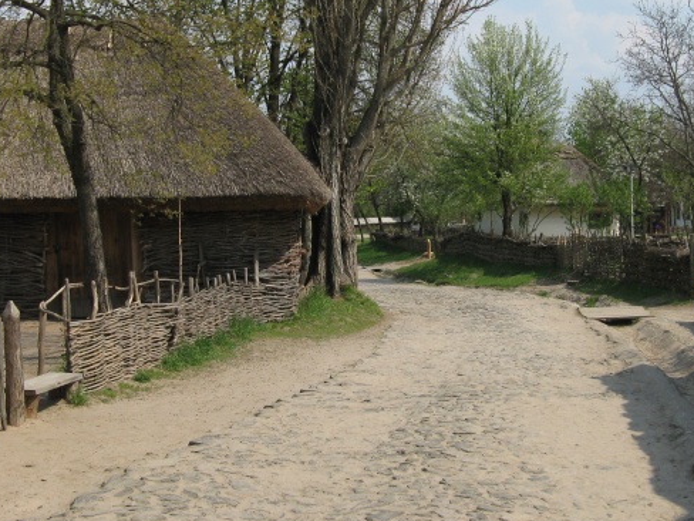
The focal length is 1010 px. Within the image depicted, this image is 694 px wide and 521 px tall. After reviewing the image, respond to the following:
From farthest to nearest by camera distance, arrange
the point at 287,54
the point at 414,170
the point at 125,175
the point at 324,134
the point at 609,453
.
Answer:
the point at 414,170 > the point at 287,54 > the point at 324,134 > the point at 125,175 > the point at 609,453

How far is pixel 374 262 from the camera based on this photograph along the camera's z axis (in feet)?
163

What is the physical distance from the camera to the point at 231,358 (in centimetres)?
1519

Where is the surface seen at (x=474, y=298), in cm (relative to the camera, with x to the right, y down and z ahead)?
(338, 100, 2665)

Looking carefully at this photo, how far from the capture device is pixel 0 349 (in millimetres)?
9535

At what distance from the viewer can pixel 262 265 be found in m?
18.9

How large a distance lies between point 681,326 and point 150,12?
33.9ft

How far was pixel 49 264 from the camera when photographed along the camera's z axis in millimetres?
18525

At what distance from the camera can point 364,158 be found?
79.3ft

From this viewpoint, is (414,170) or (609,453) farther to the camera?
(414,170)

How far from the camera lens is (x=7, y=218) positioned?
60.2 ft

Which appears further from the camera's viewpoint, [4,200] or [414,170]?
[414,170]

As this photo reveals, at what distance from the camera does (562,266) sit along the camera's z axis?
1232 inches

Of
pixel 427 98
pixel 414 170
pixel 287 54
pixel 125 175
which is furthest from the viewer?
pixel 414 170

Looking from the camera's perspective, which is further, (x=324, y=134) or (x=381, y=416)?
(x=324, y=134)

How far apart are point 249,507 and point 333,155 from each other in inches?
587

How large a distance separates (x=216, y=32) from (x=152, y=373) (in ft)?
17.5

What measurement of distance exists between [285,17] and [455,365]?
33.2 feet

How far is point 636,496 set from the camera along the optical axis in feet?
26.0

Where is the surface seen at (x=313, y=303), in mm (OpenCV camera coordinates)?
(-668, 874, 20304)

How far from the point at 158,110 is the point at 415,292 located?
12.8 m

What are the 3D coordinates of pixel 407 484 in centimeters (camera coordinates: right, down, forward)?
(49, 181, 810)

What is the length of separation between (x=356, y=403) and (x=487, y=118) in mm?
27551
